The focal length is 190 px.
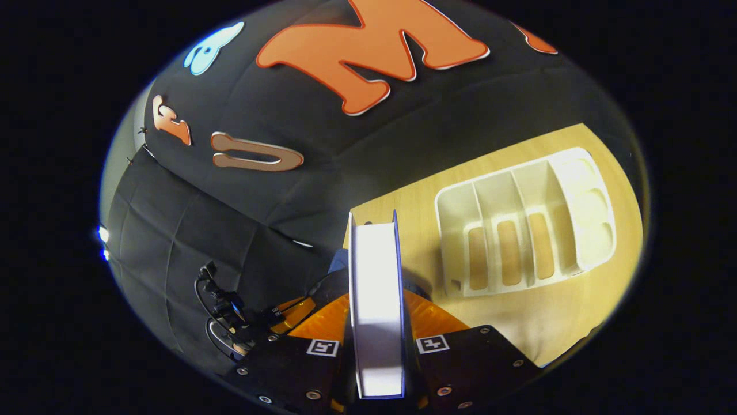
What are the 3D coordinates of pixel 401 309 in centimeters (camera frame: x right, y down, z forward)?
(2.2, 7.4, 10.7)

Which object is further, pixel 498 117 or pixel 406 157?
pixel 406 157

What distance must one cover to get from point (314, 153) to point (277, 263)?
2.329ft

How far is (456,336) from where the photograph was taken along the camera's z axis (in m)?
0.063

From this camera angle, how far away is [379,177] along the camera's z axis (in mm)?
608

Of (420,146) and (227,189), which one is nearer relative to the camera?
(420,146)

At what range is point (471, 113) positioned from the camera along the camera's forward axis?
0.311 m

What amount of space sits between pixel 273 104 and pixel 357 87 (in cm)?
18.2

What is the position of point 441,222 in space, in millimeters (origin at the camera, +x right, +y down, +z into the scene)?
(153, 21, 363)

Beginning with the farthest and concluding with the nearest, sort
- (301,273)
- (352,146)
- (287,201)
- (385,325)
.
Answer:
1. (301,273)
2. (287,201)
3. (352,146)
4. (385,325)

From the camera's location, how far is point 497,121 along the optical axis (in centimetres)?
31.2

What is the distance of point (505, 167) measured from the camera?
42.3 cm

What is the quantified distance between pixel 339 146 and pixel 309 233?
0.656 metres

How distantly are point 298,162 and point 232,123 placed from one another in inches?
9.97

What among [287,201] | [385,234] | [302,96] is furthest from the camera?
[287,201]

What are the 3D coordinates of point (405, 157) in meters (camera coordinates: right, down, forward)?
(0.106, -0.185, 0.505)

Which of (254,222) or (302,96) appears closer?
(302,96)

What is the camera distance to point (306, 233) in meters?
0.961

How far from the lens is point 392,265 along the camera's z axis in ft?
0.416

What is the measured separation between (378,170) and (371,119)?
226mm

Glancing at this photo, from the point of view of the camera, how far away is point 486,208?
36.5 centimetres

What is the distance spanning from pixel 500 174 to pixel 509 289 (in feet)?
0.966

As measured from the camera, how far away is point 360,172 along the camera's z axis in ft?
1.905
